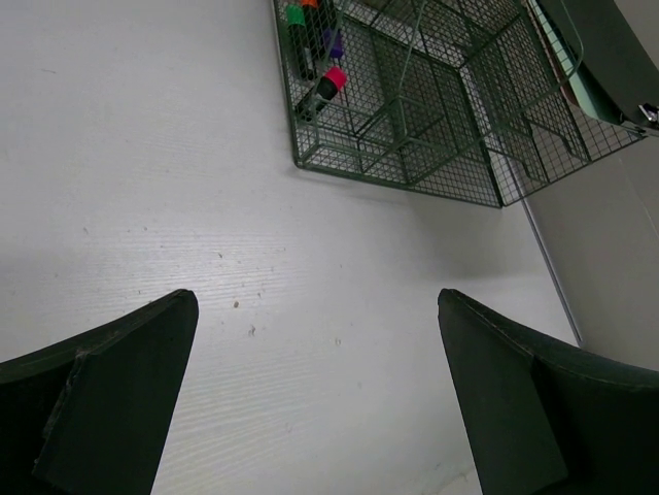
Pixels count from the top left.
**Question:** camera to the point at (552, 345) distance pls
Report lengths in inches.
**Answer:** 4 inches

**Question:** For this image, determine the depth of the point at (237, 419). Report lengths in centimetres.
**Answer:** 32 centimetres

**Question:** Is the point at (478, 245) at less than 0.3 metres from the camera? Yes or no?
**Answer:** no

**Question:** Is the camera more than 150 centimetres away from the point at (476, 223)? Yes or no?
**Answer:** no

